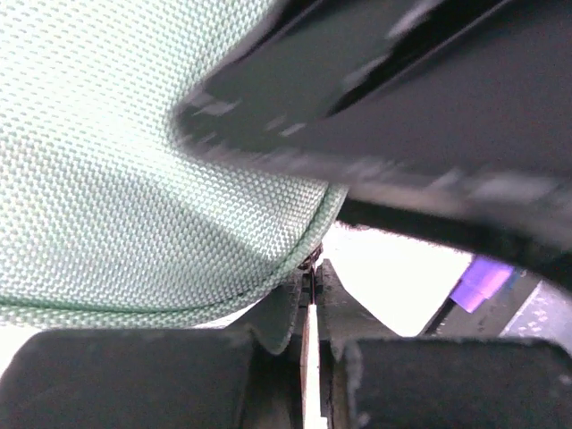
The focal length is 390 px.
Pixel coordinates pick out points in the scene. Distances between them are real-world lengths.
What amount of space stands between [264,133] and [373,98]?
0.021 m

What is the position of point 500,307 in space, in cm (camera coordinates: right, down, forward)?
(23.6, 10.2, 40.2)

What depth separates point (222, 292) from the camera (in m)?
0.107

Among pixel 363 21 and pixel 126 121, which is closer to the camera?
pixel 363 21

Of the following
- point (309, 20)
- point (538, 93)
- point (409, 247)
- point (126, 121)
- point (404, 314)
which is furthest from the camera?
point (404, 314)

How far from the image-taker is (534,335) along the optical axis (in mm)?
482

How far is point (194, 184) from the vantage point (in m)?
0.095

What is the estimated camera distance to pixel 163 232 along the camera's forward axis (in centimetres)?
9.9

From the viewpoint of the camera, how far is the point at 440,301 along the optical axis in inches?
13.69

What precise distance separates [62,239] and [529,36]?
0.340 feet

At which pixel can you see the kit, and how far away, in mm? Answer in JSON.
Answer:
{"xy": [98, 134], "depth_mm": 90}

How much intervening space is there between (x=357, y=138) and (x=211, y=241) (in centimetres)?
5.4

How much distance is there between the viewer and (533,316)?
455 millimetres

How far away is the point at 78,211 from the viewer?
0.096 m

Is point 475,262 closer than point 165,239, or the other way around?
point 165,239

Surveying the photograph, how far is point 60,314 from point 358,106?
88mm

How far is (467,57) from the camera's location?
0.054 metres

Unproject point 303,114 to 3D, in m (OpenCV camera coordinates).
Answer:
(0.003, -0.017, 0.067)
